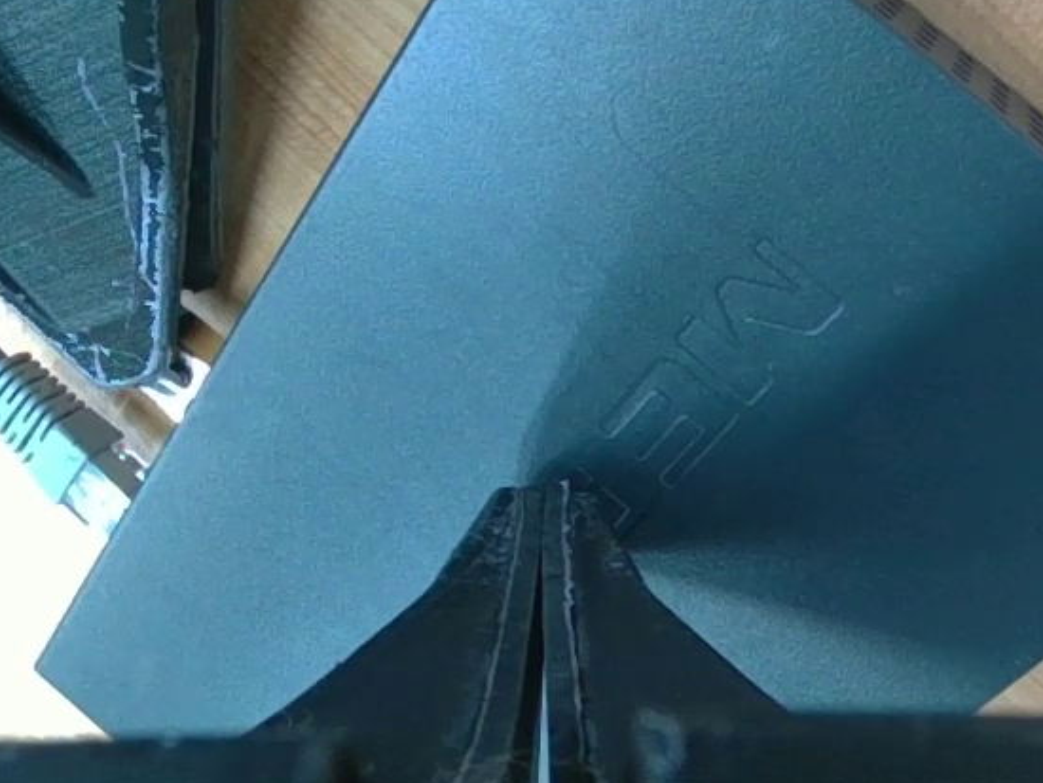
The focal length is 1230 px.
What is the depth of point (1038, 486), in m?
0.130
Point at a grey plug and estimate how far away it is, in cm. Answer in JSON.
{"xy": [44, 427], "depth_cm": 19.5}
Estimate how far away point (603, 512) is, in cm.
13.7
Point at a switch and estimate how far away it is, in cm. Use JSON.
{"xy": [827, 184], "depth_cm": 12.5}
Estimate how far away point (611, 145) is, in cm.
13.2
